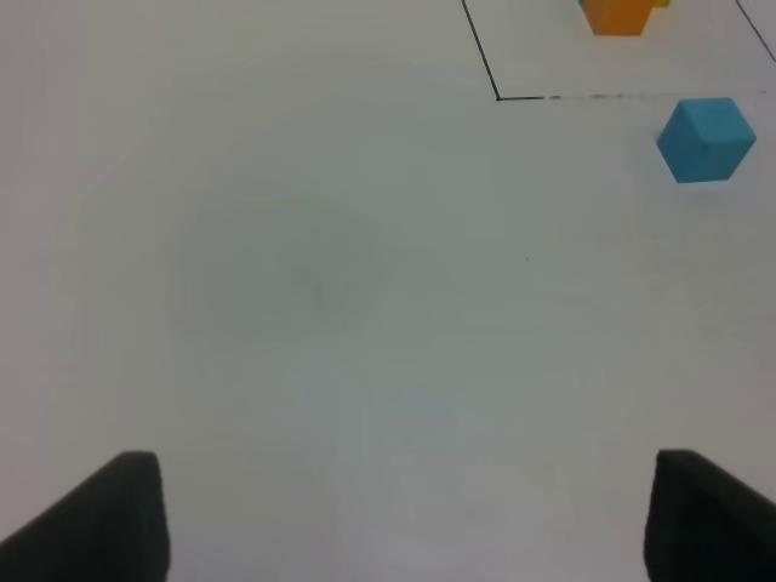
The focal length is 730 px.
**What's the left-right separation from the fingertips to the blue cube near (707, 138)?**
Should be 0.195 m to the right.

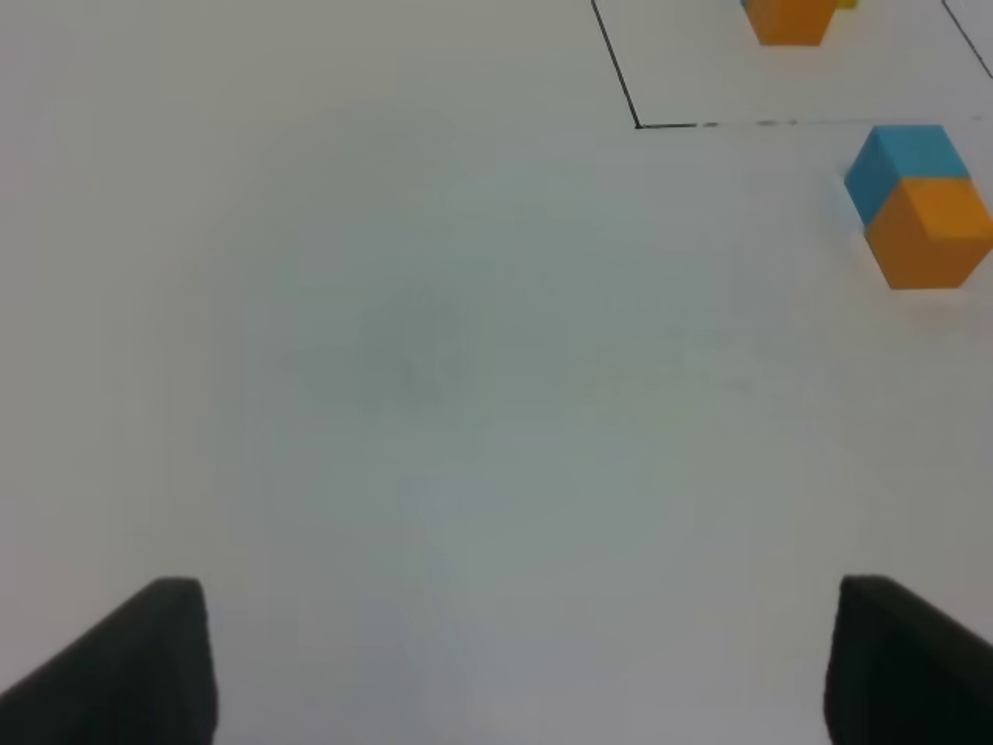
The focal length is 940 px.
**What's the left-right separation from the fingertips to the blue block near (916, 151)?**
Should be 0.204 m to the right.

